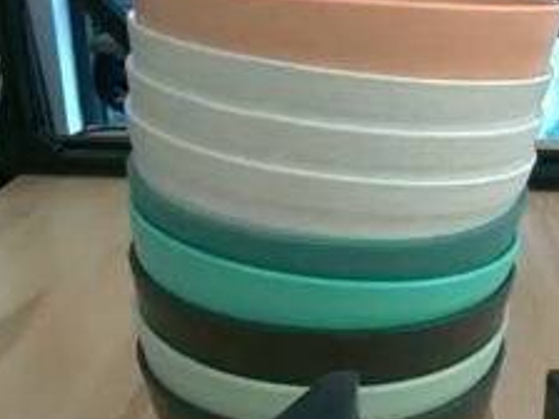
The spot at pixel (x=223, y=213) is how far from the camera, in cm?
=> 25.2 centimetres or so.
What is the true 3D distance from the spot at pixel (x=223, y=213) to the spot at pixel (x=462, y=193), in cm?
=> Estimated: 7.3 centimetres.
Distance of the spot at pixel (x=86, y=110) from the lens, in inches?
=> Approximately 35.2 inches.
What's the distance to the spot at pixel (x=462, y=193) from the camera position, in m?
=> Roughly 0.247 metres.
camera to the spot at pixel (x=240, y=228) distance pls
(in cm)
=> Roughly 25.1 centimetres from the viewpoint.
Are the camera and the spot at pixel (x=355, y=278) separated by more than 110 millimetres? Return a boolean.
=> True
